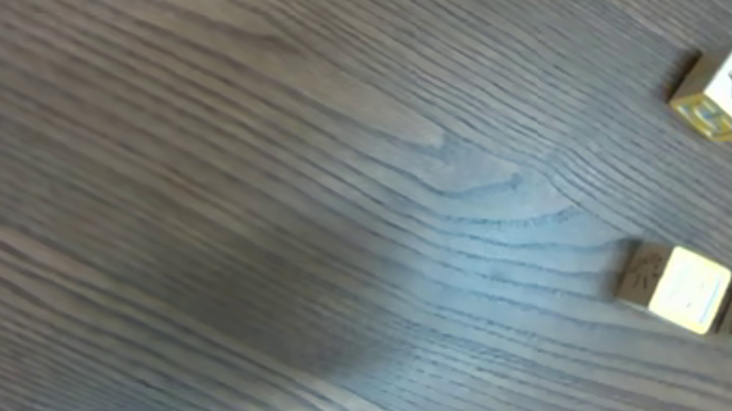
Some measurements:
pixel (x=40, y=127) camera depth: 26.1 centimetres
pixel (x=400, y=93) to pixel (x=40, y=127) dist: 14.8 centimetres
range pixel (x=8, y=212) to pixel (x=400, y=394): 18.0 centimetres
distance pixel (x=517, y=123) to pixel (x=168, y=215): 15.7 centimetres
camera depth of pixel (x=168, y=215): 26.4 centimetres
